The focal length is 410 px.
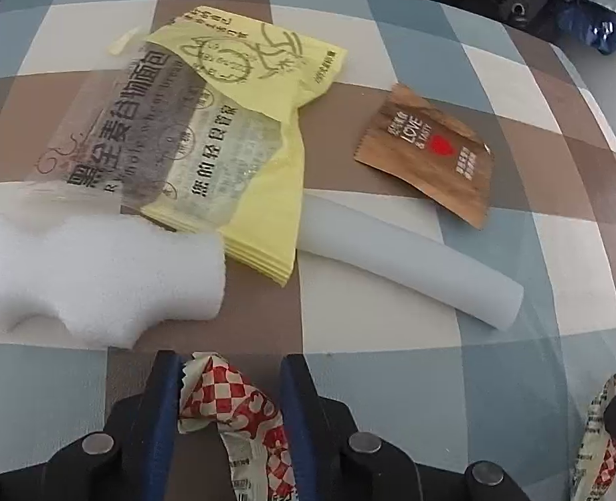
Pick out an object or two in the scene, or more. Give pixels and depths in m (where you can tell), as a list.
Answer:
- white foam tube (410,265): 0.147 m
- white foam block (82,278): 0.101 m
- yellow bag (263,91): 0.154 m
- checked tablecloth (396,366): 0.141 m
- clear bread bag (149,131)
- brown packet (430,151): 0.176 m

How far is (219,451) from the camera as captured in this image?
0.372ft

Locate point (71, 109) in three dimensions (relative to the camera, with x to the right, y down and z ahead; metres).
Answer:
(-0.095, -0.060, 0.143)

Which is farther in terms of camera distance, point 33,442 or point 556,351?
point 556,351

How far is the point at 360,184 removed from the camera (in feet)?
0.548

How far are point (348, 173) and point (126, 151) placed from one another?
88 mm

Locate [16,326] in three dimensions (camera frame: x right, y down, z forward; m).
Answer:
(-0.094, 0.025, 0.109)

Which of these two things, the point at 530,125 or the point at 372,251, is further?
the point at 530,125

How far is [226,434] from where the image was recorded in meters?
0.111

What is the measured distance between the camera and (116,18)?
0.576 ft

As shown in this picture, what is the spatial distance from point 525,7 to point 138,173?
1.247 ft

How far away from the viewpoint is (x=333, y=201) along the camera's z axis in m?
0.151

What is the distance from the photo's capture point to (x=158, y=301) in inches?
4.25

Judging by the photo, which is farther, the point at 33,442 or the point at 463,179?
the point at 463,179

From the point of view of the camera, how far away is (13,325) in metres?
0.102

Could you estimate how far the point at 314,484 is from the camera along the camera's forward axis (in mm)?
71

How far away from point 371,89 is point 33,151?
157 mm

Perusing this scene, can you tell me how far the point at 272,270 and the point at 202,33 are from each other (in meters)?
0.117
